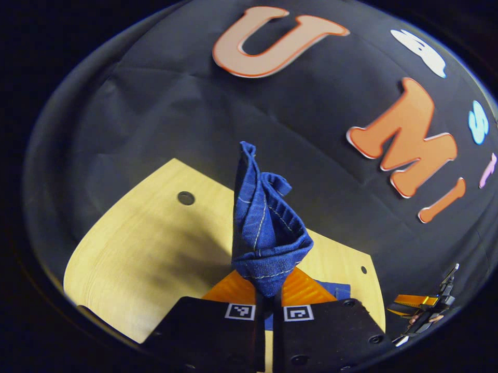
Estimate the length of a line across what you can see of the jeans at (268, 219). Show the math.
True size ≈ 4.2 cm
Opposite edges: (233, 218), (302, 221)
Size in pixels = √((302 - 233)² + (221 - 218)²) = 69 px
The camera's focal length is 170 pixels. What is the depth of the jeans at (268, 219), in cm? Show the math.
Depth = focal length × true size / size in pixels = 170 × 4.2 / 69 = 10.3 cm
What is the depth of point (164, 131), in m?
0.40
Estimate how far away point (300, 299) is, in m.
0.08
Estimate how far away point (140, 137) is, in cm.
39.6
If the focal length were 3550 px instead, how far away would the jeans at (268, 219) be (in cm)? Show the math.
Depth = focal length × true size / size in pixels = 3550 × 4.2 / 69 = 216.1 cm
